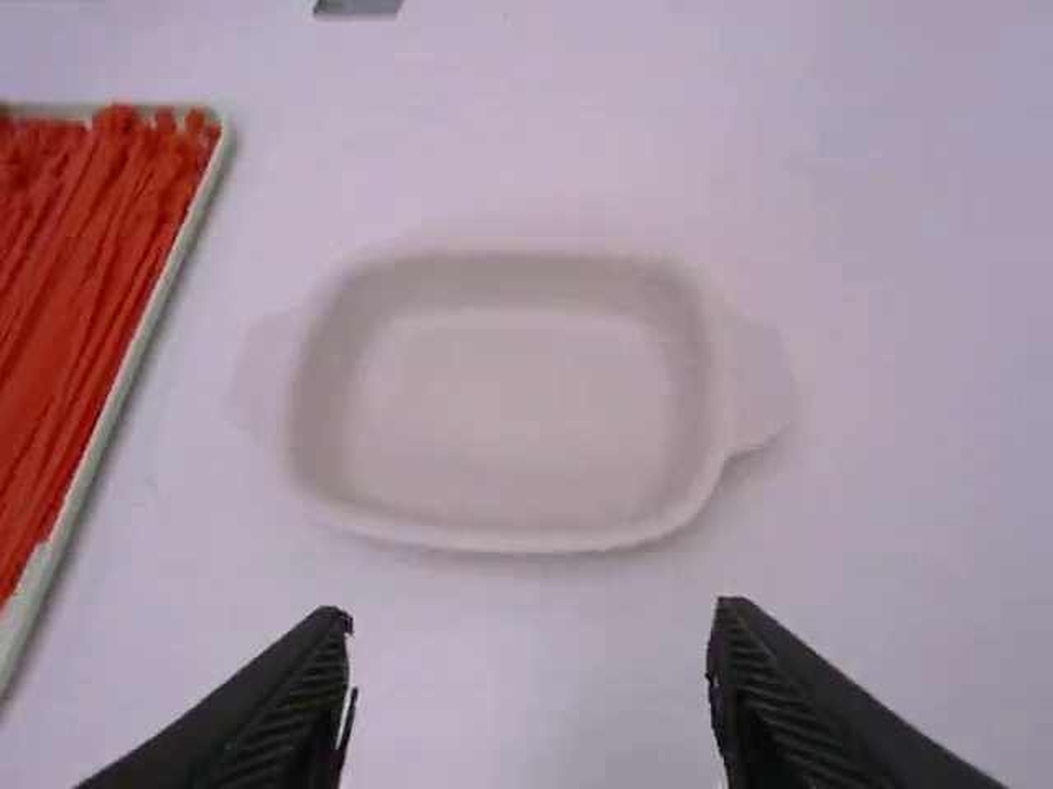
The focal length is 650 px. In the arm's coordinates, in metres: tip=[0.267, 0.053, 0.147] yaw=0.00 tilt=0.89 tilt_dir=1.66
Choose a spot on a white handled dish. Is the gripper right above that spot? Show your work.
White handled dish: at (512, 411)
Going straight down, the gripper lands at: (587, 675)
Error right in the image ≈ -0.031 m
Error up in the image ≈ 0.117 m
Image right, in the arm's axes = (cos(yaw), sin(yaw)) = (cos(0.00), sin(0.00)) = (1.000, 0.000)
Image up, in the arm's axes = (-sin(yaw), cos(yaw)) = (0.000, 1.000)
Move = error right * image right + error up * image up = -0.031 * (1.000, 0.000) + 0.117 * (0.000, 1.000) = (-0.031, 0.117) m
Target = tip + move = (0.267, 0.053) + (-0.031, 0.117) = (0.236, 0.170) m
Length of the move = sqrt((-0.031)^2 + 0.117^2) = 0.121 m
Lined up (within 0.02 m)? 0.121 >= 0.02, so no
